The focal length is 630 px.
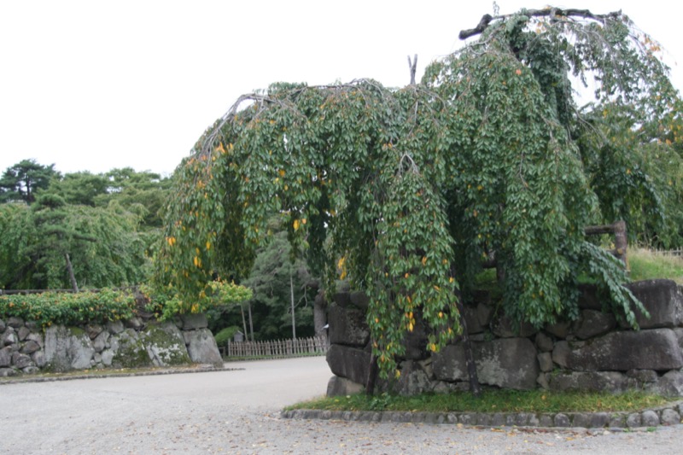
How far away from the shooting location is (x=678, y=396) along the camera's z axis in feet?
23.5

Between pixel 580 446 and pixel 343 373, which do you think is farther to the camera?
pixel 343 373

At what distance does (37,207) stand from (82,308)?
5807 millimetres

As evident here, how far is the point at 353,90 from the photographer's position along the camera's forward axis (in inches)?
317

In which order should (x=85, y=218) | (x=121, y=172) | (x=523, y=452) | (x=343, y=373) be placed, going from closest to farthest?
(x=523, y=452) < (x=343, y=373) < (x=85, y=218) < (x=121, y=172)

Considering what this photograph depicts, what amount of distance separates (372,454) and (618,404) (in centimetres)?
289

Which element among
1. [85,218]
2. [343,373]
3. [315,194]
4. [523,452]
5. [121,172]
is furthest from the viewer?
[121,172]

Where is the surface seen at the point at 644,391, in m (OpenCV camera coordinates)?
(3.49, 1.89, 7.29)

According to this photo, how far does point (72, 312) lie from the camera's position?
60.8 feet

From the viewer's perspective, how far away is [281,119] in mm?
7562

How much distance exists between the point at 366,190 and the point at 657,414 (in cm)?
398

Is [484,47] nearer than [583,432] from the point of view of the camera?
No

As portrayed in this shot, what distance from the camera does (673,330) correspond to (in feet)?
24.5

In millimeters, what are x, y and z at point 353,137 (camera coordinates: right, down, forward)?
(136, -1058, 7469)

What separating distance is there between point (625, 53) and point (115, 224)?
68.7 feet

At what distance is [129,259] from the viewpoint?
25266 mm

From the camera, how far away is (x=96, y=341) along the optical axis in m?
19.3

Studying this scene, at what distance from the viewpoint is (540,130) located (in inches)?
284

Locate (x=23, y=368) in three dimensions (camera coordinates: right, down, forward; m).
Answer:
(-8.99, 3.98, 17.89)

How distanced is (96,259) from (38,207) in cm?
280

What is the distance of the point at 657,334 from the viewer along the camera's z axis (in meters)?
7.35

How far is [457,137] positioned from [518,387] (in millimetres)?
3358

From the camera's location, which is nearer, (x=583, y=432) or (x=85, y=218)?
(x=583, y=432)
